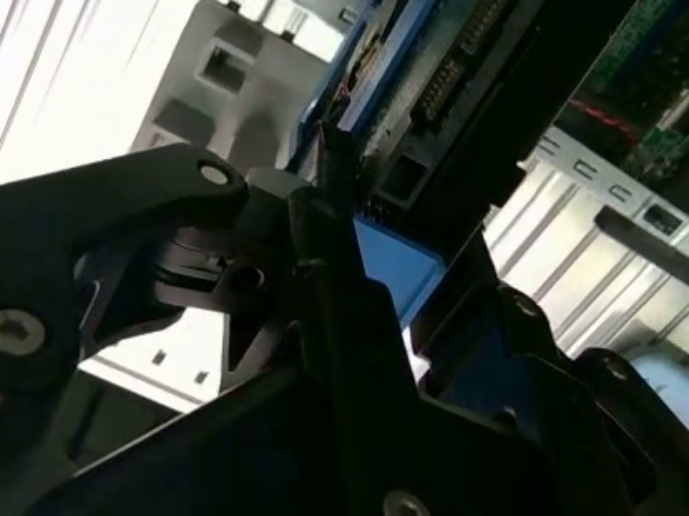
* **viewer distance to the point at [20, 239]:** 8 centimeters
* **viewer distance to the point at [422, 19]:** 14 centimeters
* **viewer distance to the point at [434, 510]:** 7 centimeters
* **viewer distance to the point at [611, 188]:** 31 centimeters
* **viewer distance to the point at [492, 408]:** 11 centimeters
